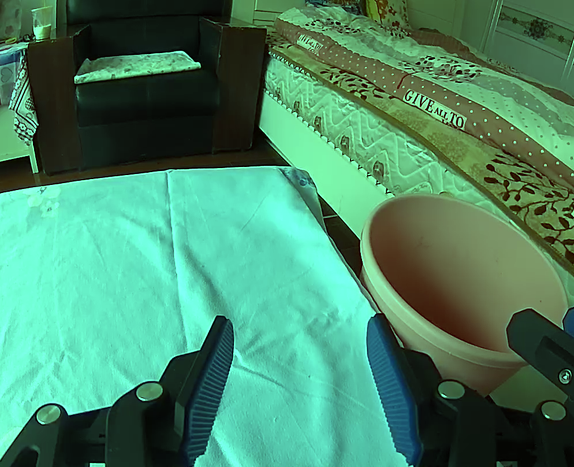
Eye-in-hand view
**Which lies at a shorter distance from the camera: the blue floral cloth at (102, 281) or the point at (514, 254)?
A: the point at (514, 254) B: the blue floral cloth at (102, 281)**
B

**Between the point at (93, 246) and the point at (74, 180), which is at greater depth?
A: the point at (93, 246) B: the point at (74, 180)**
B

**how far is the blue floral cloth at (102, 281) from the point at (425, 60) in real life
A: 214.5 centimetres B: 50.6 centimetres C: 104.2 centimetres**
C

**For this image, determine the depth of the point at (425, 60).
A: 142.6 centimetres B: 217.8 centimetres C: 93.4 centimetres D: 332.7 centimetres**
C

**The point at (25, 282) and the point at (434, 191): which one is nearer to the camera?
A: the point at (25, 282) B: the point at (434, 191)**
A

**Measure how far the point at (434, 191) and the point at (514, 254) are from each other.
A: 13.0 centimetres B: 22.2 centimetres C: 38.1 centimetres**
C

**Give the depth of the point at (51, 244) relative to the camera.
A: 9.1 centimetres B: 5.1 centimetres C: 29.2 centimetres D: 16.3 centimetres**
C

